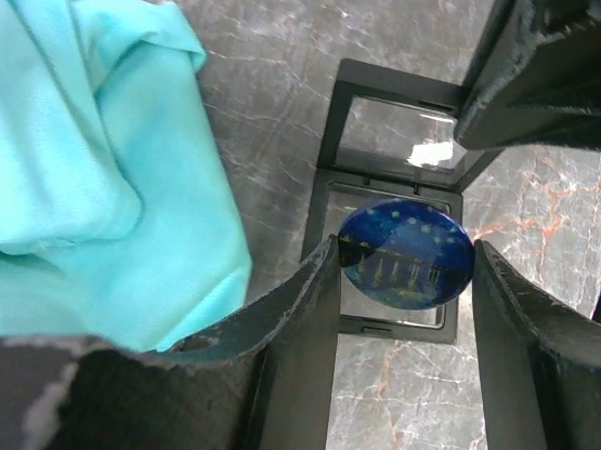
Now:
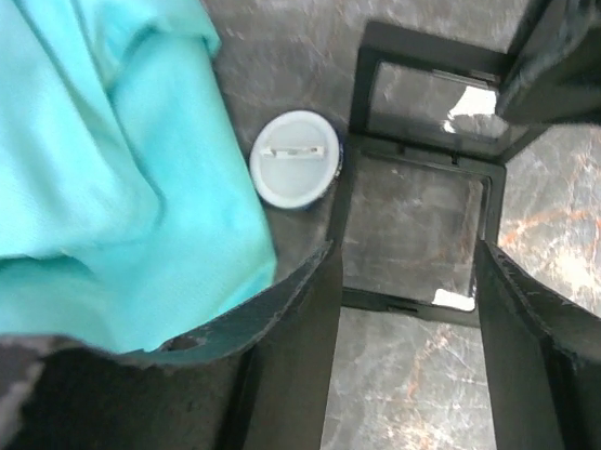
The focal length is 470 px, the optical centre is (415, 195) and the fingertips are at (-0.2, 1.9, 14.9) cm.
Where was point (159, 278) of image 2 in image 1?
[136, 277]
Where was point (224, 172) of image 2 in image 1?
[205, 176]
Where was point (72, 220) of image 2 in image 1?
[58, 211]
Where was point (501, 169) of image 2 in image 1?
[458, 196]
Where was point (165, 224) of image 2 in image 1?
[142, 225]
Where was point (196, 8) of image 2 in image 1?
[185, 25]
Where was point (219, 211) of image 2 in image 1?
[197, 213]
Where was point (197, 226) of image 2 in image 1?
[175, 228]
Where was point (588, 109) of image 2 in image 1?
[534, 129]
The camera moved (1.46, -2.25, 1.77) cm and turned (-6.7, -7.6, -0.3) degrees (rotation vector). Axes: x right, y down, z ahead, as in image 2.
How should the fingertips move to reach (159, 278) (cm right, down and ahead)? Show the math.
Same point in image 1: (136, 277)
Lens distortion: small
Corrected for the turn = (136, 277) rotated by (6.7, 7.6, 0.3) degrees = (217, 217)
Shift in y = 217 − 278 = -61 px
Pixels from centre = 217 − 195 = 22 px
Depth = (focal length × move down − pixels from centre × move ahead) ÷ shift = (470 × (-2.25) − 22 × 1.77) ÷ (-61) = (-1057.5 − 38.94) ÷ (-61) = -1096.44 ÷ (-61) = 18.0 cm
Right of the camera = (x − centre x) × depth ÷ focal length = (159 − 415) × 18.0 ÷ 470 = -9.8 cm
Down from the camera = (y − centre y) × depth ÷ focal length = (278 − 195) × 18.0 ÷ 470 = 3.2 cm
From the fingertips = (right, down, depth) − fingertips = (-9.8, 3.2, 18.0) − (-0.2, 1.9, 14.9) = (-9.6, 1.3, 3.1) cm
Would closing now pinch that exact spot? no
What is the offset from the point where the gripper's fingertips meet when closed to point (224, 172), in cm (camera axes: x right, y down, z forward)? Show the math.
Same point in image 1: (205, 176)
Lens distortion: small
Corrected for the turn = (205, 176) rotated by (6.7, 7.6, 0.3) degrees = (274, 122)
Shift in x = 274 − 224 = 50 px
Pixels from centre = 274 − 415 = -141 px
Depth = (focal length × move right − pixels from centre × move ahead) ÷ shift = (470 × 1.46 − (-141) × 1.77) ÷ 50 = (686.2 − (-249.57)) ÷ 50 = 935.77 ÷ 50 = 18.7 cm
Right of the camera = (x − centre x) × depth ÷ focal length = (224 − 415) × 18.7 ÷ 470 = -7.6 cm
Down from the camera = (y − centre y) × depth ÷ focal length = (172 − 195) × 18.7 ÷ 470 = -0.9 cm
From the fingertips = (right, down, depth) − fingertips = (-7.6, -0.9, 18.7) − (-0.2, 1.9, 14.9) = (-7.4, -2.8, 3.8) cm
Would closing now pinch that exact spot? no
